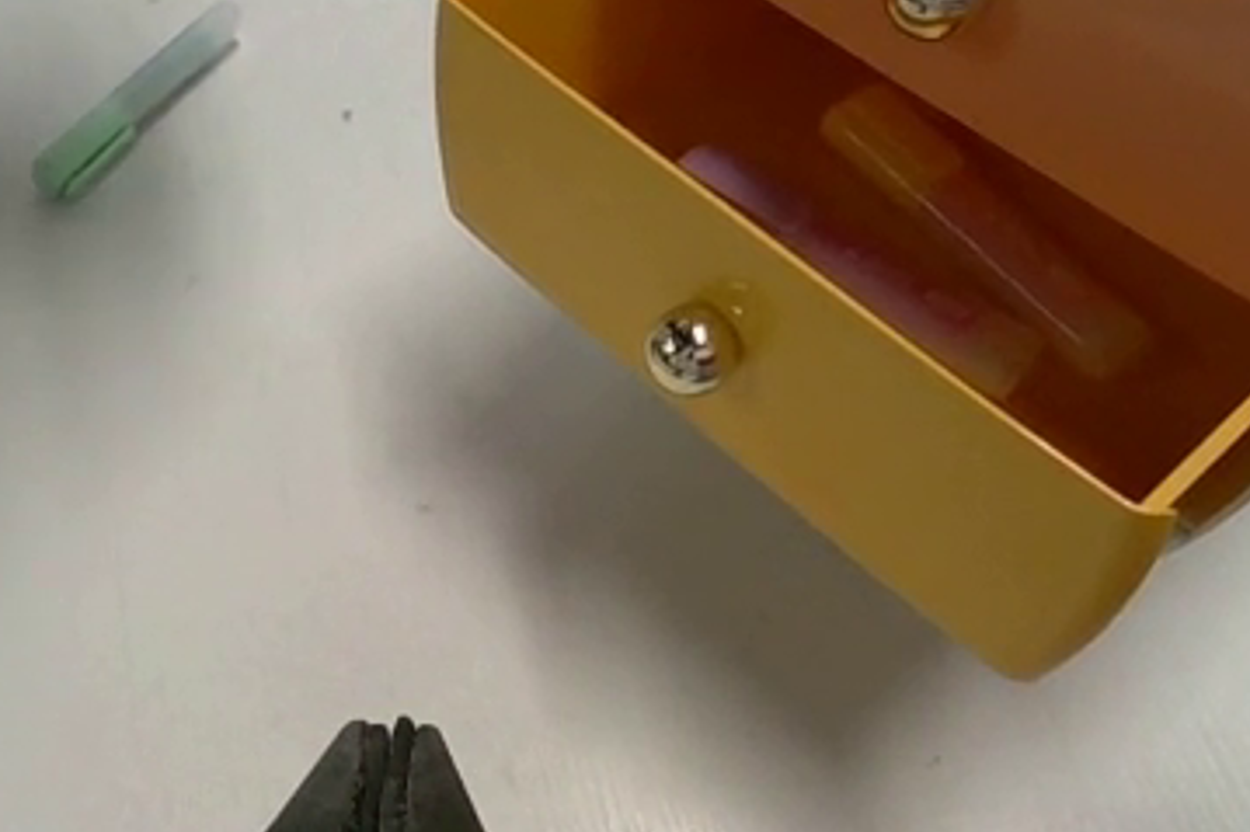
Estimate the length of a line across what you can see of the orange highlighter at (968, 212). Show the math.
Real span ~ 11.4 cm
Opposite edges: (847, 101), (1134, 364)
Span in the image = sqrt((1134 - 847)**2 + (364 - 101)**2) = 389 px
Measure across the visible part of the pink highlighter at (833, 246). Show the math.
Real span ~ 11.4 cm
Opposite edges: (691, 151), (1027, 375)
Span in the image = sqrt((1027 - 691)**2 + (375 - 151)**2) = 404 px
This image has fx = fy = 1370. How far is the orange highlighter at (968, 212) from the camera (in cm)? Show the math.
Distance from the camera = focal length * real span / span in the image = 1370 * 11.4 / 389 = 40.1 cm
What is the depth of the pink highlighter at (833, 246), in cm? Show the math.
Distance from the camera = focal length * real span / span in the image = 1370 * 11.4 / 404 = 38.7 cm
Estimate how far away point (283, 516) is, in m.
0.48
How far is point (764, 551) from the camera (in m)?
0.47
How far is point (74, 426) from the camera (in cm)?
50.9
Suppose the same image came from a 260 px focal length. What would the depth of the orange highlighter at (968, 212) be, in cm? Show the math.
Distance from the camera = focal length * real span / span in the image = 260 * 11.4 / 389 = 7.6 cm
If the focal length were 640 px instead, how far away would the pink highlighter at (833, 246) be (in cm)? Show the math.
Distance from the camera = focal length * real span / span in the image = 640 * 11.4 / 404 = 18.1 cm
